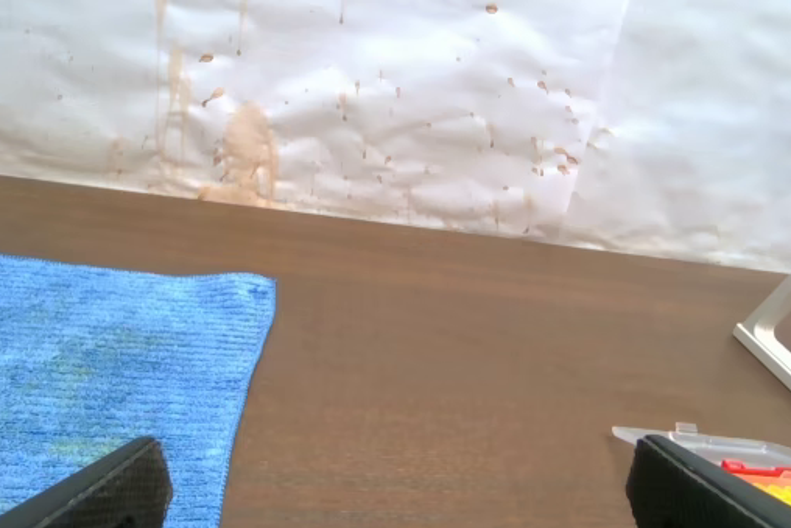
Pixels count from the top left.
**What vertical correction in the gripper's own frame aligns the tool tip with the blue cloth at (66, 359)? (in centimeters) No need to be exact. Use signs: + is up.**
-12

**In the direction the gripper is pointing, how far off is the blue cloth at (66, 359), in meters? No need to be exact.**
0.19

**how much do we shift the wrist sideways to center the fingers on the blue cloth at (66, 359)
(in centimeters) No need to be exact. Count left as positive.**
22

